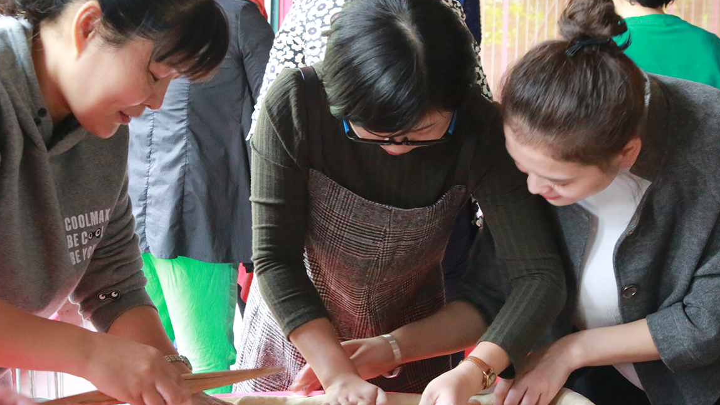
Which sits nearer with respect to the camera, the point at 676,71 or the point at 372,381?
the point at 372,381

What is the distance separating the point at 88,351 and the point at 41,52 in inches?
19.3

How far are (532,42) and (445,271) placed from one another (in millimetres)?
4755

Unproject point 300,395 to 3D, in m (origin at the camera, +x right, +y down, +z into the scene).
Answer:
(-0.12, 0.38, 1.71)

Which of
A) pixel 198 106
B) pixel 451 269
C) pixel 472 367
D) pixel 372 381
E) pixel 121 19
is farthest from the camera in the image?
pixel 198 106

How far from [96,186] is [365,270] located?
0.61 meters

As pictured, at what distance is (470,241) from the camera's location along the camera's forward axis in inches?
101

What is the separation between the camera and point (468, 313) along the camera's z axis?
6.20ft

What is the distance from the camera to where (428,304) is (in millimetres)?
2036

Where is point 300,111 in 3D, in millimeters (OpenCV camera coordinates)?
(-119, -180, 1708)

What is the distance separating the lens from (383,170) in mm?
1787

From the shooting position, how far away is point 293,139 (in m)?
1.72

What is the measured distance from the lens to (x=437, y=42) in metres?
1.51

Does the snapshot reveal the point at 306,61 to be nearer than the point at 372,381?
No

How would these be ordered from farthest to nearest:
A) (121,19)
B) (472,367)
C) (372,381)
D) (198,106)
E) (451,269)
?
1. (198,106)
2. (451,269)
3. (372,381)
4. (472,367)
5. (121,19)

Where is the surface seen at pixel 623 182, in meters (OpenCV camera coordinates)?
(0.52, -0.04, 1.74)

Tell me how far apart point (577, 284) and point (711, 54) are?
1284 millimetres

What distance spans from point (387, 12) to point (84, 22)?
51 cm

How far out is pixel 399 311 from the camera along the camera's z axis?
1.99m

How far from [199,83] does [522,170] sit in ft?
5.47

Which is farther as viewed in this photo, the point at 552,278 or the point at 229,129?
the point at 229,129

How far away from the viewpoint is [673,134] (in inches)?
65.6

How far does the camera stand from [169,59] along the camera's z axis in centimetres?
134
